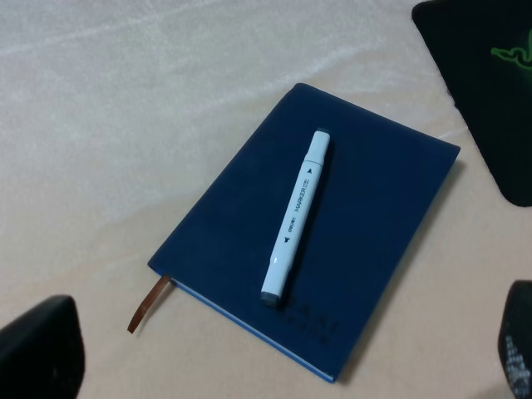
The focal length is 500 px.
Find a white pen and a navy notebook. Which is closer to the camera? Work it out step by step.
White pen: at (293, 224), depth ≈ 35.6 cm
Navy notebook: at (385, 169), depth ≈ 39.6 cm
Comparison: 35.6 < 39.6
Closer to the camera: white pen
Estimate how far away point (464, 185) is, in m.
0.40
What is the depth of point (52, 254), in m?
0.37
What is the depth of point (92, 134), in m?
0.43
